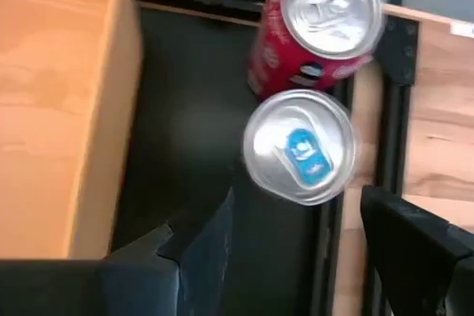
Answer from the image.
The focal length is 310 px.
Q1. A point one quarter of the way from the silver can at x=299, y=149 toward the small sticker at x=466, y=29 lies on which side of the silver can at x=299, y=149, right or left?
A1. Right.

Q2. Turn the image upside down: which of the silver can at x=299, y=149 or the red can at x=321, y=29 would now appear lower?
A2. The red can.

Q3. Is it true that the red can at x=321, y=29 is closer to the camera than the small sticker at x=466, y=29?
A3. Yes.

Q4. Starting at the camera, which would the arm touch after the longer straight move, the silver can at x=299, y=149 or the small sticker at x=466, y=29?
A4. The small sticker.

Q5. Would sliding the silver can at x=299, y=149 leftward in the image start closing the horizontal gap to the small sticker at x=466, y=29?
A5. No.

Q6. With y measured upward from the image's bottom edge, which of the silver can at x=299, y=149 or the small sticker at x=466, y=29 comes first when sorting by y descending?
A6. The small sticker.

